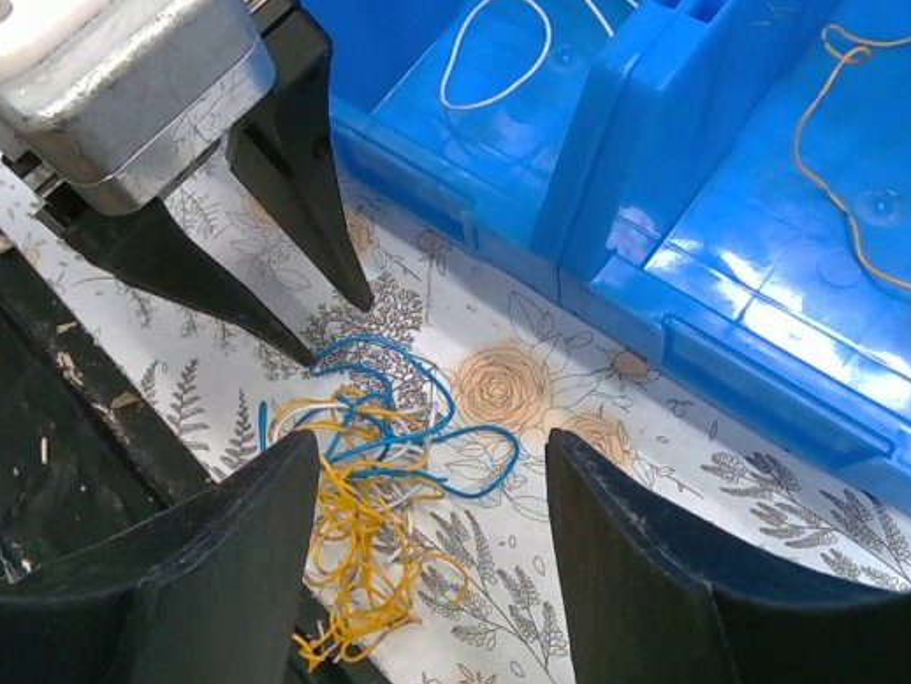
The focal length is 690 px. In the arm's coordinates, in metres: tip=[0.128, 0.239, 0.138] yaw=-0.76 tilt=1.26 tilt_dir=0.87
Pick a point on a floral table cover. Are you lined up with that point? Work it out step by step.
Floral table cover: pixel (484, 669)
Spot straight below the gripper: (498, 528)
Gap right in the picture ≈ -0.006 m
Gap up in the picture ≈ -0.050 m
Picture right, in the arm's axes = (cos(yaw), sin(yaw)) = (cos(-0.76), sin(-0.76)) = (0.725, -0.689)
Picture up, in the arm's axes = (-sin(yaw), cos(yaw)) = (0.689, 0.725)
Move = gap right * picture right + gap up * picture up = -0.006 * (0.725, -0.689) + (-0.050) * (0.689, 0.725) = (-0.039, -0.032) m
Target = tip + move = (0.128, 0.239) + (-0.039, -0.032) = (0.089, 0.207) m
Length of the move = sqrt((-0.039)^2 + (-0.032)^2) = 0.050 m
Lined up (within 0.02 m)? 0.050 >= 0.02, so no
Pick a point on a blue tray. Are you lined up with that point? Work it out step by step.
Blue tray: pixel (634, 183)
Spot straight below the gripper: (498, 528)
Gap right in the picture ≈ 0.054 m
Gap up in the picture ≈ 0.088 m
Picture right, in the arm's axes = (cos(yaw), sin(yaw)) = (cos(-0.76), sin(-0.76)) = (0.725, -0.689)
Picture up, in the arm's axes = (-sin(yaw), cos(yaw)) = (0.689, 0.725)
Move = gap right * picture right + gap up * picture up = 0.054 * (0.725, -0.689) + 0.088 * (0.689, 0.725) = (0.100, 0.027) m
Target = tip + move = (0.128, 0.239) + (0.100, 0.027) = (0.228, 0.266) m
Length of the move = sqrt(0.100^2 + 0.027^2) = 0.104 m
Lined up (within 0.02 m)? 0.104 >= 0.02, so no
